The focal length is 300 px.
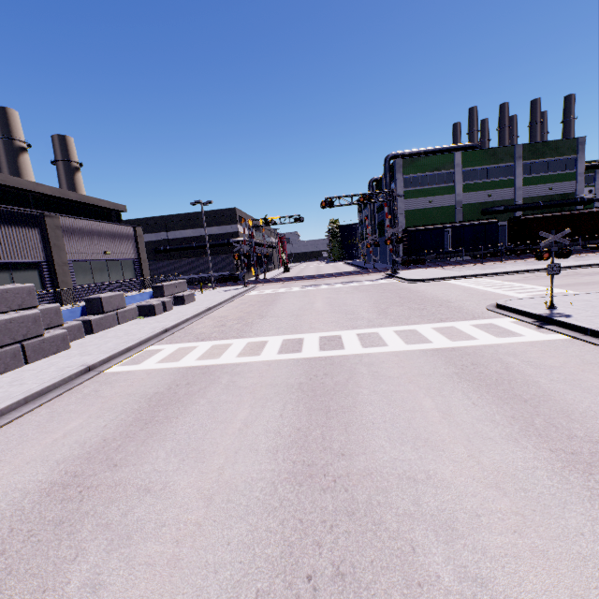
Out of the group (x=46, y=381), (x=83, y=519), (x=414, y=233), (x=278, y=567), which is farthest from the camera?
(x=414, y=233)

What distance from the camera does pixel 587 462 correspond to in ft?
13.3

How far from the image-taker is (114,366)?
10.4 meters

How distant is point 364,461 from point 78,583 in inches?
141

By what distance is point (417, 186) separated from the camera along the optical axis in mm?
42406

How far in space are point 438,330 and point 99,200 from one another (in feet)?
112

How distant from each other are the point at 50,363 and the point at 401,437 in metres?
11.9

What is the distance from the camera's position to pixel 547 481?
12.5 feet

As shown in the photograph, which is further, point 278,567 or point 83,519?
point 83,519

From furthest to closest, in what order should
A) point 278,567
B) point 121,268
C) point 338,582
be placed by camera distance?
point 121,268 > point 278,567 > point 338,582

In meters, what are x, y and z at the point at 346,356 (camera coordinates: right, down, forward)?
(1.44, 1.72, 9.11)

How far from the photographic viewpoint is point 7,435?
20.7ft

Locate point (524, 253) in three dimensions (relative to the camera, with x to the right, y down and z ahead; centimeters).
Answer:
(2863, -589, 3809)

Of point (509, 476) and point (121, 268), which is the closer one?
point (509, 476)

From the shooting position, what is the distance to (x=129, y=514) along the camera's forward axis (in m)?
3.94

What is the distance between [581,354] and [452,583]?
24.8ft

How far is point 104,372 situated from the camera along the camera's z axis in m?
9.86

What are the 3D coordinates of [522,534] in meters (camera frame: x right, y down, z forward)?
(2.36, 2.49, 3.16)

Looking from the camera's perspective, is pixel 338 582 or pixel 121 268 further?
pixel 121 268

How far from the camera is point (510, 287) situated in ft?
59.9

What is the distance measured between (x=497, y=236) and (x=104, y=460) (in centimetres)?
4452

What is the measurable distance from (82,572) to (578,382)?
8.73 metres

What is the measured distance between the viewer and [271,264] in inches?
2987
